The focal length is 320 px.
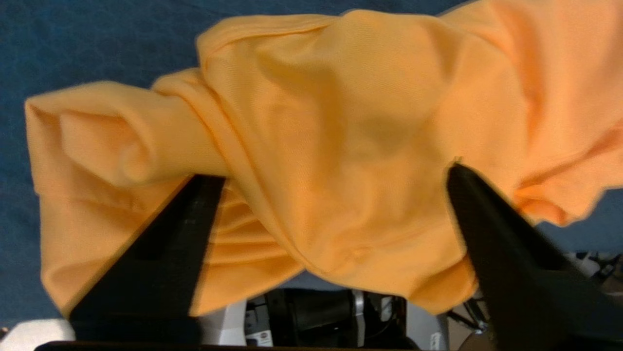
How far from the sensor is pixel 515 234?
0.280 feet

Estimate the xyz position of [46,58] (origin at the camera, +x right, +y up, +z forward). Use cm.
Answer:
(-9.4, 4.3, 11.1)

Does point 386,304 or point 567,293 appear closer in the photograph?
point 567,293

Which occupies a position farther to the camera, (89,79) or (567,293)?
(89,79)

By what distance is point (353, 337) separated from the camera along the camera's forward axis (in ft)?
2.228

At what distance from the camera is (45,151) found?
107mm

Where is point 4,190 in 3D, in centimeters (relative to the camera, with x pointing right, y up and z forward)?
(-12.0, -0.4, 12.2)

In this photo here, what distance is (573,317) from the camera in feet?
0.216

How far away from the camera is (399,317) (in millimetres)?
669

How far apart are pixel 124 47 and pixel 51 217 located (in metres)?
0.066

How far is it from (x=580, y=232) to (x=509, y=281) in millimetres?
231

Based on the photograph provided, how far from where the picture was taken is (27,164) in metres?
0.121

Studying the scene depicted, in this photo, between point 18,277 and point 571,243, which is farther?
point 571,243

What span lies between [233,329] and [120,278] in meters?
0.551

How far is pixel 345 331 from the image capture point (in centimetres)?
68.1

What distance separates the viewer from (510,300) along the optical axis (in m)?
0.081

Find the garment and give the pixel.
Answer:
(370, 112)

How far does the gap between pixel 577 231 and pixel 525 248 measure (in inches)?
8.89
